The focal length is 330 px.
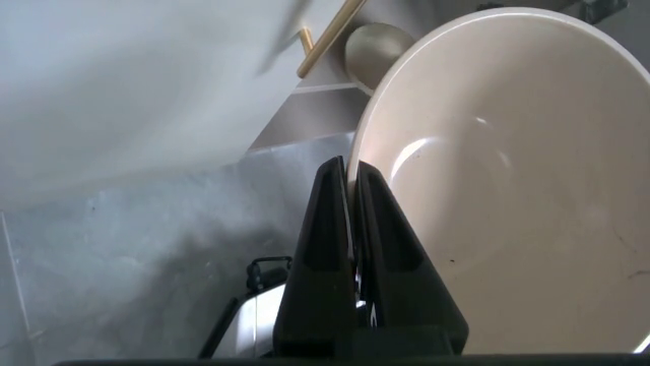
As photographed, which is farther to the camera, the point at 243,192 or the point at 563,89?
the point at 243,192

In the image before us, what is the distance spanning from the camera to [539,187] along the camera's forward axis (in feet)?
0.55

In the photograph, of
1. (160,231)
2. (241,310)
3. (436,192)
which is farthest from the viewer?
(160,231)

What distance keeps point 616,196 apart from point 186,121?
1.291 ft

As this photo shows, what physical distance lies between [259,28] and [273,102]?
0.551ft

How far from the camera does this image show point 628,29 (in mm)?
417

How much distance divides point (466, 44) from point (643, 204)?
0.341 feet

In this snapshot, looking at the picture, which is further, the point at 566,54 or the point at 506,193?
the point at 506,193

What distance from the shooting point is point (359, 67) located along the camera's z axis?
500 millimetres

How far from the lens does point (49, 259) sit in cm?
62.8

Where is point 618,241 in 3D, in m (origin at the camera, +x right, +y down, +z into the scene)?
(0.131, 0.025, 0.146)

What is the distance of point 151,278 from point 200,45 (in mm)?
607

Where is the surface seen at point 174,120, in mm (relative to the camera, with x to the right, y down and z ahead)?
(-172, -74, 380)

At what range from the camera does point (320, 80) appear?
0.48 metres

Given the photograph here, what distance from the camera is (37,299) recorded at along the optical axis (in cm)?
61.4

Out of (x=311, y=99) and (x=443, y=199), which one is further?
(x=311, y=99)

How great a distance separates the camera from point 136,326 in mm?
680

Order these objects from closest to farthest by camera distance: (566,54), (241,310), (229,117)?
(566,54)
(229,117)
(241,310)

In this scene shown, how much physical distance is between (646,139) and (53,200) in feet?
2.46

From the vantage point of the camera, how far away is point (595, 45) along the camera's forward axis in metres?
0.13

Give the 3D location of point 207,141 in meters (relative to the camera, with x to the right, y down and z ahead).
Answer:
(-0.176, -0.065, 0.502)

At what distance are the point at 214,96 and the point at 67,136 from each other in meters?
0.15

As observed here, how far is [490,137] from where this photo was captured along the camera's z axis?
17.0cm
